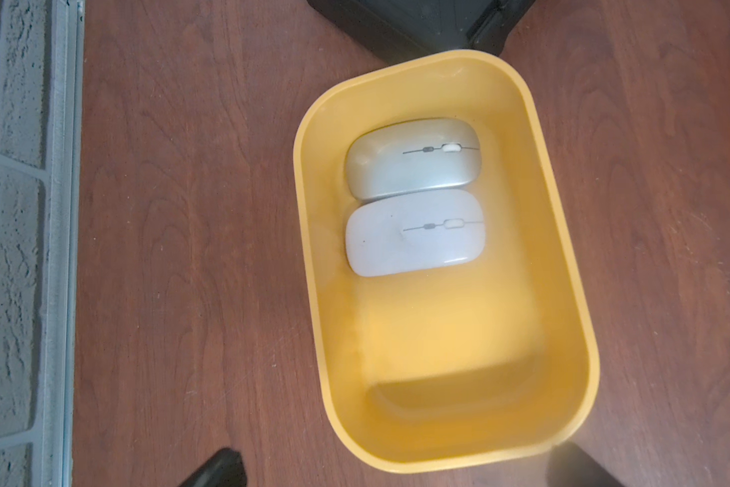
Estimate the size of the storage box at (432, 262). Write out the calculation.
Actual size: about 24.8 cm
Edge pixels: (385, 68), (481, 463)
Apparent size = sqrt((481 - 385)^2 + (463 - 68)^2) = 406 px
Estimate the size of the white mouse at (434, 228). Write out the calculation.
Actual size: about 11.0 cm
Edge pixels: (346, 241), (484, 221)
Apparent size = sqrt((484 - 346)^2 + (241 - 221)^2) = 139 px
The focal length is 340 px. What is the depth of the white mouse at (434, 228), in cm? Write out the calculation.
Depth = focal length * actual size / apparent size = 340 * 11.0 / 139 = 26.9 cm
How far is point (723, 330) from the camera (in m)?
0.245
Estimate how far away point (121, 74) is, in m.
0.361
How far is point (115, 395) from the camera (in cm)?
30.7
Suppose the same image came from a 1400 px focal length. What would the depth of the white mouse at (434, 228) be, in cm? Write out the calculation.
Depth = focal length * actual size / apparent size = 1400 * 11.0 / 139 = 110.8 cm
